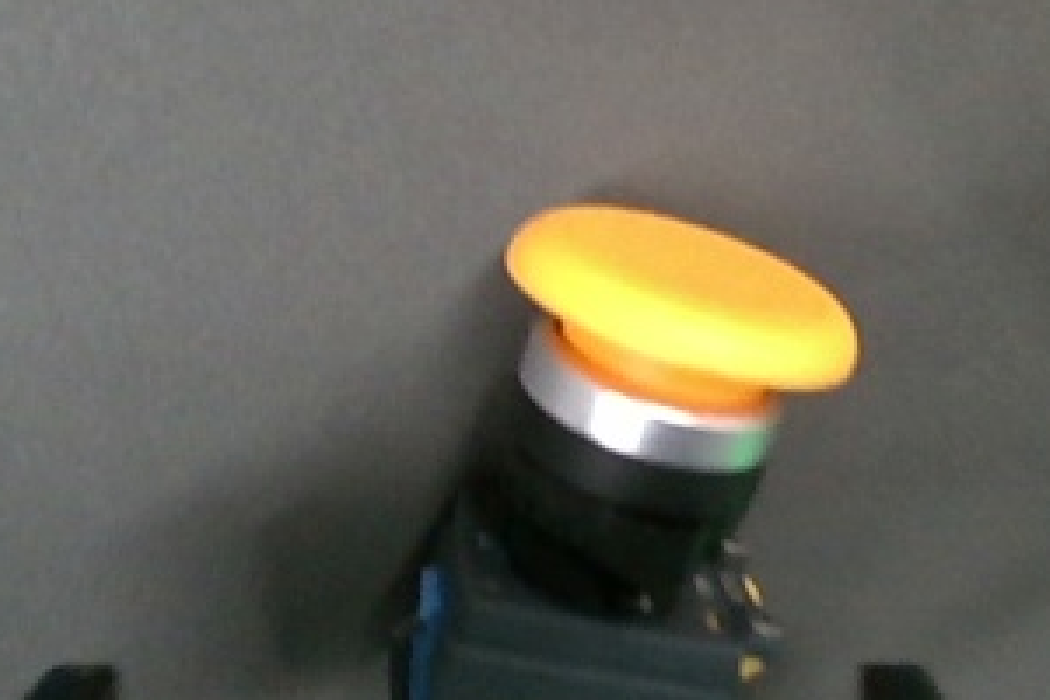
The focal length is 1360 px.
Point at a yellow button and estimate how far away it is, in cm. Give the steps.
Location: (687, 316)
Edges: (506, 255), (851, 370)
Span in the image = √((851 - 506)² + (370 - 255)²) = 364 px
Physical span ≈ 3.9 cm
Depth = focal length × physical span / span in the image = 1360 × 3.9 / 364 = 14.6 cm
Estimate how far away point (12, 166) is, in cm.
15.5
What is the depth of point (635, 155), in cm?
16.5
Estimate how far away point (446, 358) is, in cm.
16.8
